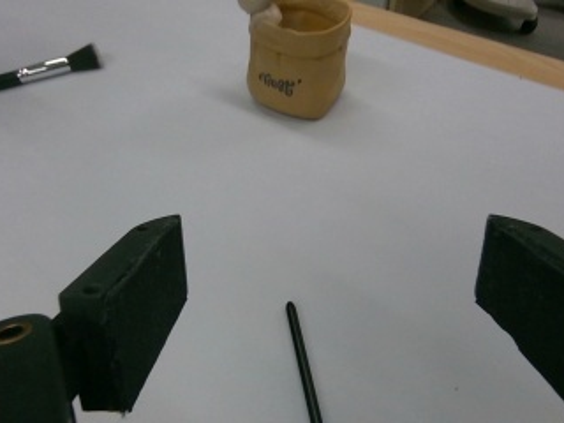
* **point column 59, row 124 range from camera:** 334 mm
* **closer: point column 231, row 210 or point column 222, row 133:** point column 231, row 210
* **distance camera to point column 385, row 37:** 409 mm
